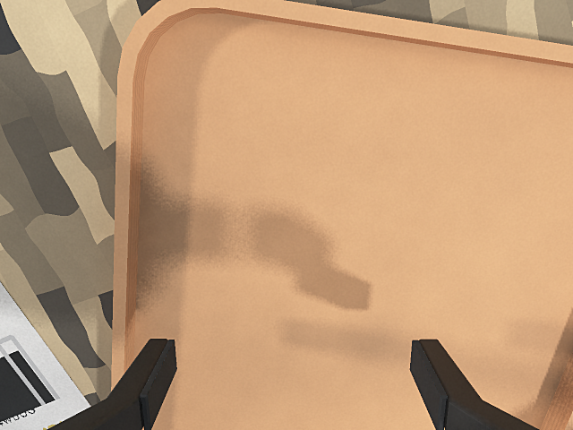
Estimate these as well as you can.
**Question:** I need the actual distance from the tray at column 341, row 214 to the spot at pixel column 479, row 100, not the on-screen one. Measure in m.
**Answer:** 0.052 meters

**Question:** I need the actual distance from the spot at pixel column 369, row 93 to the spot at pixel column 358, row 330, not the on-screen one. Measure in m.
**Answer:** 0.079 meters

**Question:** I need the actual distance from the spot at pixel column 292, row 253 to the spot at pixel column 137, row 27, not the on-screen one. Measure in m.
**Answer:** 0.079 meters

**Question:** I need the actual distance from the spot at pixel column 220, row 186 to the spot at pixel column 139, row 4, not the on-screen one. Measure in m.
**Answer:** 0.056 meters

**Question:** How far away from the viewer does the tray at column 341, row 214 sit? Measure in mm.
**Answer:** 134 millimeters

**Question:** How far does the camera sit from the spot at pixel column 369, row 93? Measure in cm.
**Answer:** 12.2 centimeters

